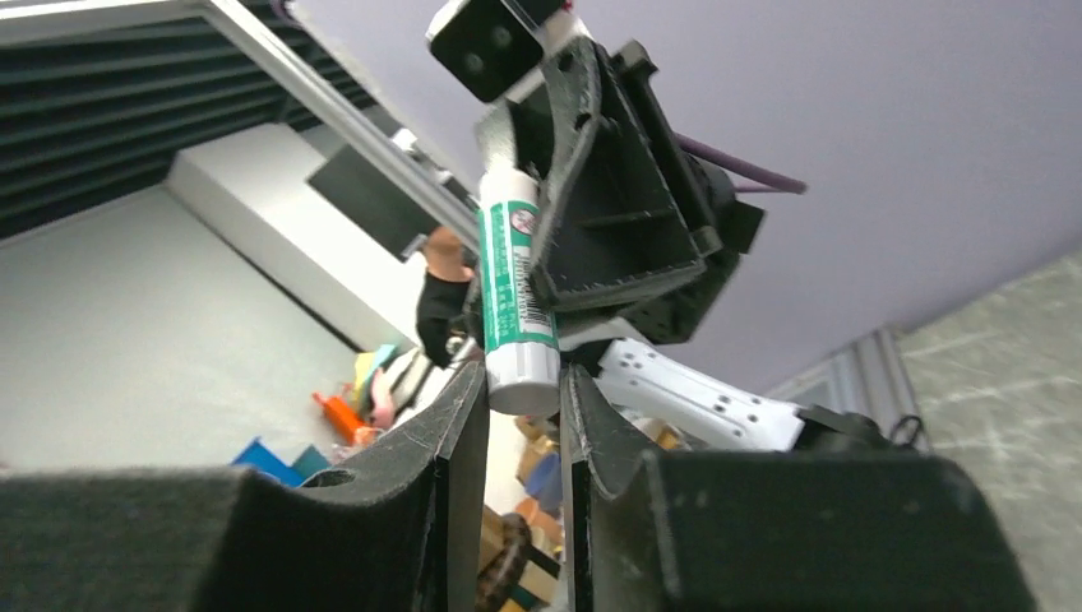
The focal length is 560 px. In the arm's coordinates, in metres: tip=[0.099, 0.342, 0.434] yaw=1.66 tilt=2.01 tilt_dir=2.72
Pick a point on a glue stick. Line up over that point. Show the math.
Glue stick: at (519, 324)
Where the gripper would land: (529, 372)
Gap right in the image ≈ 0.009 m
Gap up in the image ≈ -0.002 m
Image right, in the arm's axes = (cos(yaw), sin(yaw)) = (cos(1.66), sin(1.66)) = (-0.089, 0.996)
Image up, in the arm's axes = (-sin(yaw), cos(yaw)) = (-0.996, -0.089)
Move = gap right × image right + gap up × image up = 0.009 × (-0.089, 0.996) + (-0.002) × (-0.996, -0.089) = (0.001, 0.009) m
New position = tip + move = (0.099, 0.342) + (0.001, 0.009) = (0.100, 0.351) m
Length of the move = √(0.001² + 0.009²) = 0.009 m
Lined up before the move (within 0.02 m)? 0.009 < 0.02, so yes
